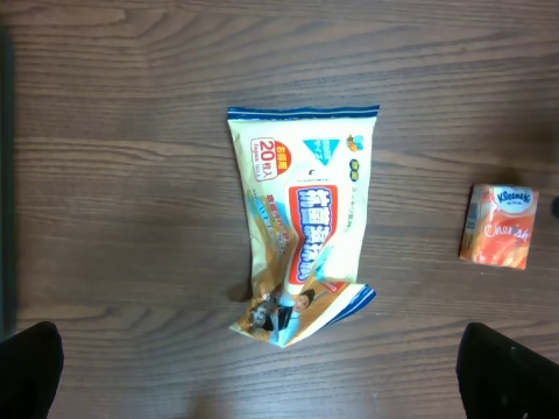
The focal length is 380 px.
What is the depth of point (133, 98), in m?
0.356
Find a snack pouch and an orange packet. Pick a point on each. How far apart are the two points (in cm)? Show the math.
Snack pouch: at (302, 146), depth: about 32.7 cm
Orange packet: at (499, 228), depth: about 33.8 cm
Gap in the image plane: about 19.3 cm
Depth gap = 33.8 - 32.7 = 1.1 cm
Distance = sqrt(gap in the image plane^2 + depth gap^2) = sqrt(19.3^2 + 1.1^2) = 19.3 cm
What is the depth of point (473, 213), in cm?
35.7
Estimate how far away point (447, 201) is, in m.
0.368
